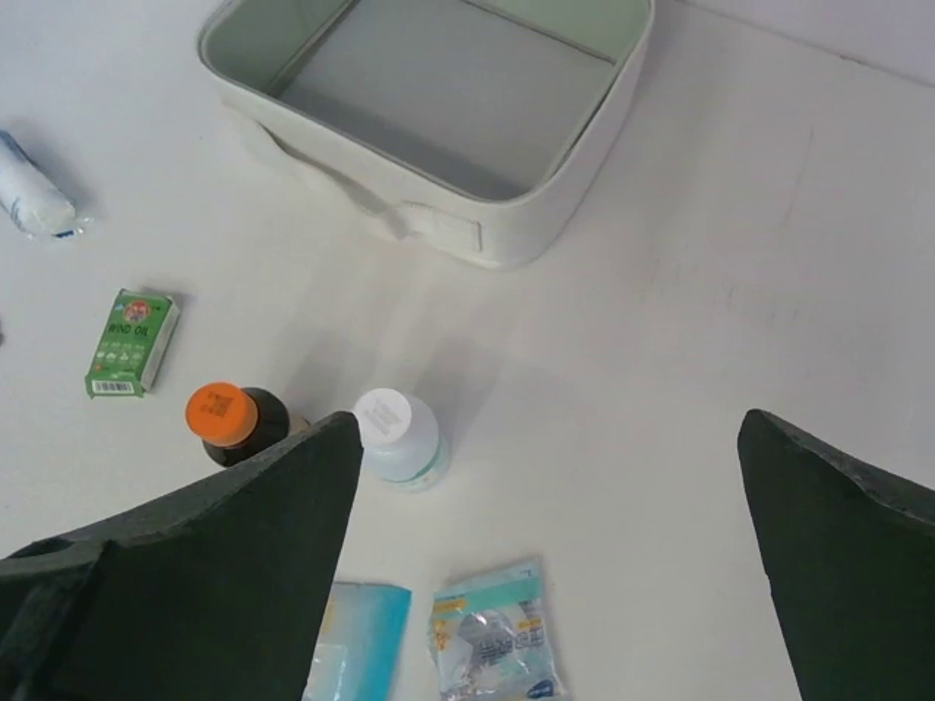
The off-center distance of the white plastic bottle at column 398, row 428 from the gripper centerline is 0.074 m to the left.
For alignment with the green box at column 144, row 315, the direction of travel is left.
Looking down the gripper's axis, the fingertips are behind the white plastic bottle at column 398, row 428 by 0.081 m.
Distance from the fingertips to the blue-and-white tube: 0.450 m.
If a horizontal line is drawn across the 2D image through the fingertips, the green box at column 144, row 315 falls above it.
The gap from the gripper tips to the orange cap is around 0.217 m.
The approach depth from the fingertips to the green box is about 0.187 m.
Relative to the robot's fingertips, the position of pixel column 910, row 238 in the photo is higher.
